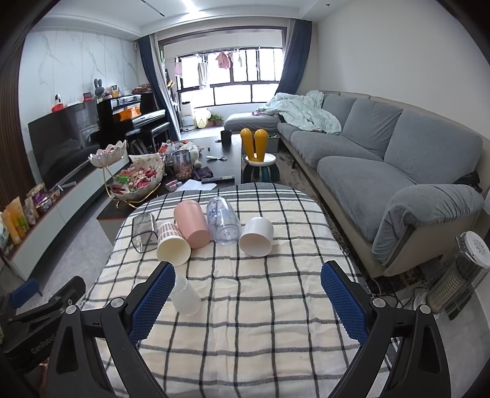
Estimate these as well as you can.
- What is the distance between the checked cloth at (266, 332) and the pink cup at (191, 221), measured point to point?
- Approximately 0.272 metres
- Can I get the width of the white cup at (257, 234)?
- Approximately 0.062 metres
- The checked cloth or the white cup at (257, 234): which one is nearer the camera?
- The checked cloth
